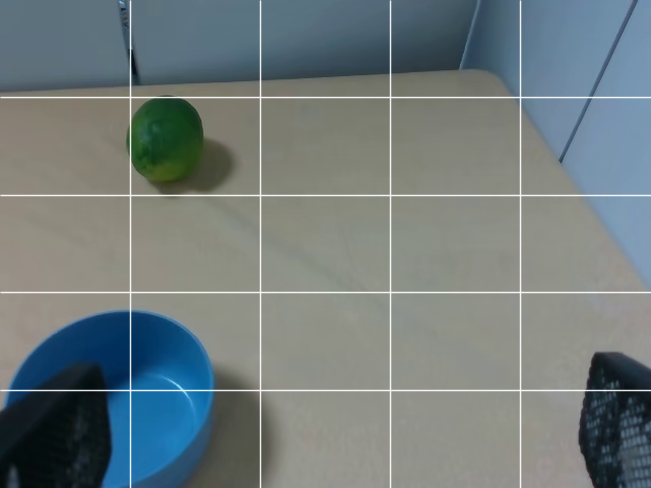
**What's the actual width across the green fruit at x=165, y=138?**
The green fruit at x=165, y=138: about 6.6 centimeters.

